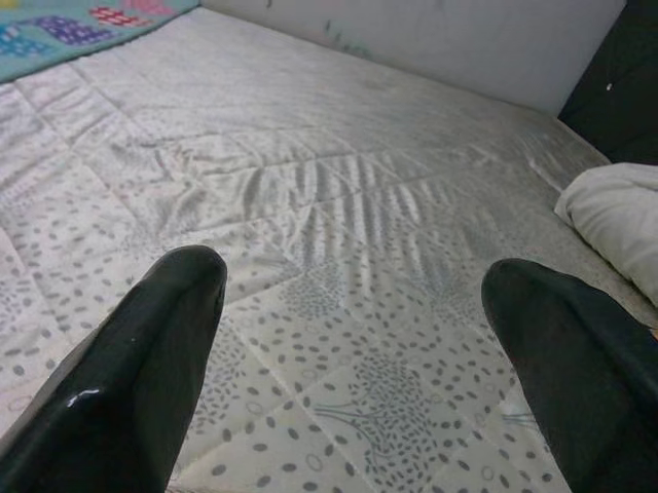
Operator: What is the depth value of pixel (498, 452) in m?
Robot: About 0.318 m.
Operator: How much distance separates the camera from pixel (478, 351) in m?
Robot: About 0.401 m.
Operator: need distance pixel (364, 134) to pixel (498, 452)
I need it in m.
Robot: About 0.609 m.
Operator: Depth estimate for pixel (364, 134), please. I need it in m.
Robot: About 0.795 m.
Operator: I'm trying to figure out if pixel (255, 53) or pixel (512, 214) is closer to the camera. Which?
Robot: Pixel (512, 214).
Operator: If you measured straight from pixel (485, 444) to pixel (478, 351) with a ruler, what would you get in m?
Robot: About 0.098 m.
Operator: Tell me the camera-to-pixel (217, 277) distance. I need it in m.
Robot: About 0.096 m.
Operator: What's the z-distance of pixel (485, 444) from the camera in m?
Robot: About 0.321 m.
